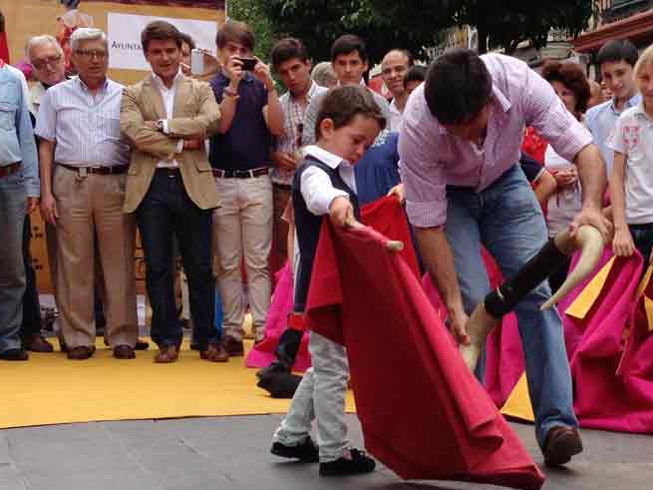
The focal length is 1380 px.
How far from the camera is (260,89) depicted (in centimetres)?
930

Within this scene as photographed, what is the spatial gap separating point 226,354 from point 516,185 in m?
3.77

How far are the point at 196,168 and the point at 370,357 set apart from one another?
423 cm

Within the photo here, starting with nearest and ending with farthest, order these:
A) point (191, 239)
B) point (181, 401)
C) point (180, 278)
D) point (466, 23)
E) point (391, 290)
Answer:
point (391, 290) → point (181, 401) → point (191, 239) → point (180, 278) → point (466, 23)

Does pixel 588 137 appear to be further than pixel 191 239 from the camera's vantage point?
No

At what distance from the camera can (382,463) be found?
16.7 ft

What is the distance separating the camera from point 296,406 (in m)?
5.54

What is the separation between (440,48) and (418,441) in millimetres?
34879

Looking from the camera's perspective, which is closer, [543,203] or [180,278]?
[543,203]

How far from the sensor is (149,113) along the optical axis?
891 centimetres

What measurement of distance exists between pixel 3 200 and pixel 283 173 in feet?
6.19

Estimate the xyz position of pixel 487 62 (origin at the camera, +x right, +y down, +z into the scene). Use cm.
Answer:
(60, -69, 521)

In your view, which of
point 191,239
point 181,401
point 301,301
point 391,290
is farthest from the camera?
point 191,239

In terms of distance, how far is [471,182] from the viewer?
5465 mm

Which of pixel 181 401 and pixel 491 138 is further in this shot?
pixel 181 401

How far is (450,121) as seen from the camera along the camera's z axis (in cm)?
483

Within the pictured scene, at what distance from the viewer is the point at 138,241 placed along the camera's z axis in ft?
40.3

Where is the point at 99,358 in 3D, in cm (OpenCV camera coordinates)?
(-150, 75, 907)

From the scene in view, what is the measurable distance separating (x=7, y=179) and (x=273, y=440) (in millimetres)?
3842

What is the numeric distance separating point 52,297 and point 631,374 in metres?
6.26

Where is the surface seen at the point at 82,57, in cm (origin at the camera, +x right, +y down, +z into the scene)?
(-161, -123, 907)

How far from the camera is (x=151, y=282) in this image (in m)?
8.94

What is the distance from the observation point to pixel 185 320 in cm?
1152
